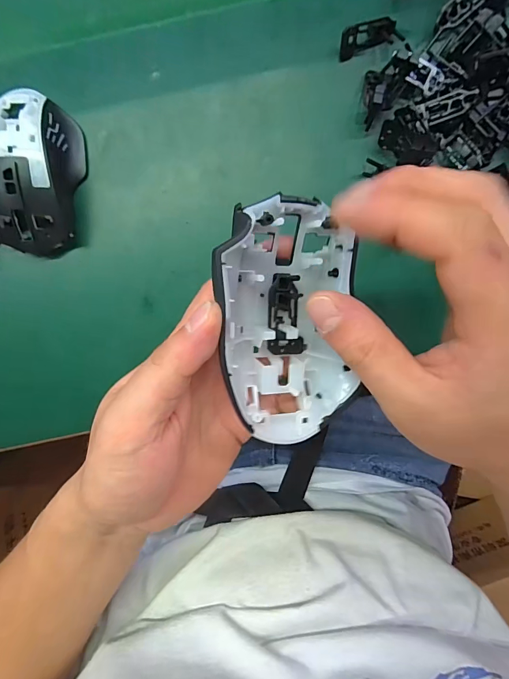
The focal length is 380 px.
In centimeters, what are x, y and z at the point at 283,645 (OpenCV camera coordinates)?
(1.9, 20.1, 24.7)

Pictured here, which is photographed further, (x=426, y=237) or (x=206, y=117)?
(x=206, y=117)

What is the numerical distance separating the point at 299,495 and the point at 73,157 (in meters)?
0.33

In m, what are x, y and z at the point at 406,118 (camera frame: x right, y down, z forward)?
(0.111, -0.161, 0.274)

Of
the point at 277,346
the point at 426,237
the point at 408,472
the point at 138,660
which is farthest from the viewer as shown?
the point at 408,472

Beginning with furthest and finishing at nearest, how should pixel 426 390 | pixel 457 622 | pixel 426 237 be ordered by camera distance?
pixel 457 622 > pixel 426 390 > pixel 426 237

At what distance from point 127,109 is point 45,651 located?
1.232 feet

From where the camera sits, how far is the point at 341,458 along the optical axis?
0.38 m

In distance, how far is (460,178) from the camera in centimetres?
15.2

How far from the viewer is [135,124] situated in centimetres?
29.4

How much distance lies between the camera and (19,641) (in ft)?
0.73

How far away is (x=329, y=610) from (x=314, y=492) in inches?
3.92

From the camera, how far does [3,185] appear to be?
266 mm

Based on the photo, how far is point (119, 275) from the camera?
31.1 centimetres

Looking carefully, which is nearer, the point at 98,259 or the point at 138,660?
the point at 138,660

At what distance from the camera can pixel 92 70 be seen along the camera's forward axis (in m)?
0.29

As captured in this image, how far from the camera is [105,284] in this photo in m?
0.31

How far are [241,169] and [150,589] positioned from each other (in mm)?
349

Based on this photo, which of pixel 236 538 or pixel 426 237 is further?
pixel 236 538

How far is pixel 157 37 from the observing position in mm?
285

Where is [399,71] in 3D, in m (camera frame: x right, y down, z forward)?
(0.106, -0.196, 0.276)

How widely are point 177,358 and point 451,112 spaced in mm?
273

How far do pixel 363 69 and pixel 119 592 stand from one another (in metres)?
0.46
